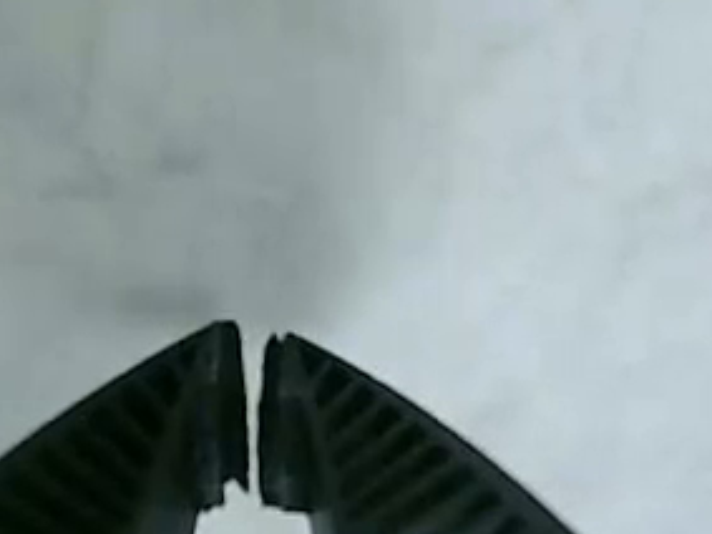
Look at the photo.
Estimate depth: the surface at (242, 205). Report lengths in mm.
122 millimetres
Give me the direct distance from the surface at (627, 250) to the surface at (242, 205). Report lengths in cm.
4 centimetres
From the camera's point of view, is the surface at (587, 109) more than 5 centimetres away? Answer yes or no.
Yes
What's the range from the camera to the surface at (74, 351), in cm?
13 centimetres
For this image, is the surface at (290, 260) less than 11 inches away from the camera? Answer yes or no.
Yes
